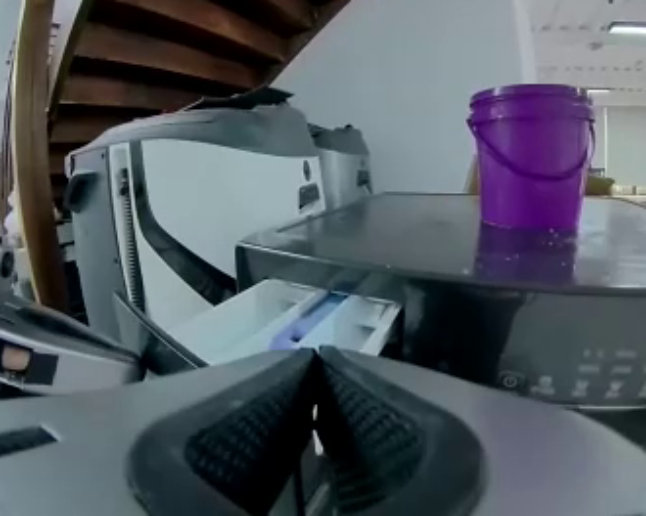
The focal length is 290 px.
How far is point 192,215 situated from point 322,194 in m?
0.405

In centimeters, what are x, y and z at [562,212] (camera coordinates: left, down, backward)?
(-28.6, -4.4, -29.2)

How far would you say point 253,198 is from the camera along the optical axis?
1.875 feet

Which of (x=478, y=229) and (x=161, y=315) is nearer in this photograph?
(x=478, y=229)

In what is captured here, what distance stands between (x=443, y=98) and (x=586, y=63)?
417.7 centimetres

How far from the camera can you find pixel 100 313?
0.724m

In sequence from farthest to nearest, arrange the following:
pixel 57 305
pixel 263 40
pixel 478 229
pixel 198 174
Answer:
pixel 263 40 → pixel 57 305 → pixel 198 174 → pixel 478 229

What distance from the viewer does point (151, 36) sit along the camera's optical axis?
1.027 m

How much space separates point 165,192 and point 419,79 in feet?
4.644

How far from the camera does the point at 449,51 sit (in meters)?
1.225

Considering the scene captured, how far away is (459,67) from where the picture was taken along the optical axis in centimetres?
124.1

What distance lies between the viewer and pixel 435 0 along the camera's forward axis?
44.59 inches

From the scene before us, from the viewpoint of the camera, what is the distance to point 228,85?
153.8cm

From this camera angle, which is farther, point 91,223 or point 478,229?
point 91,223

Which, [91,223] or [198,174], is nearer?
[198,174]

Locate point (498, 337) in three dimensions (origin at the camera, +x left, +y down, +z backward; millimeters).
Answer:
(-131, 64, -206)

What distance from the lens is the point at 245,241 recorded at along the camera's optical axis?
33.6cm

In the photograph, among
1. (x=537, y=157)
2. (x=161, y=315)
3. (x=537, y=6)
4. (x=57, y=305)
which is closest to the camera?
(x=537, y=157)

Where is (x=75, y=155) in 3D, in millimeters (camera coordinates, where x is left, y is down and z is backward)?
(652, -242, -607)

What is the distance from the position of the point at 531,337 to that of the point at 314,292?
19.6 cm

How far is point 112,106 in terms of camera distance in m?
1.172

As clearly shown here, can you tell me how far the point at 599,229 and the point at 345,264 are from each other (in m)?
0.325

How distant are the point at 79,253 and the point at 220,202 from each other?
1.709 ft
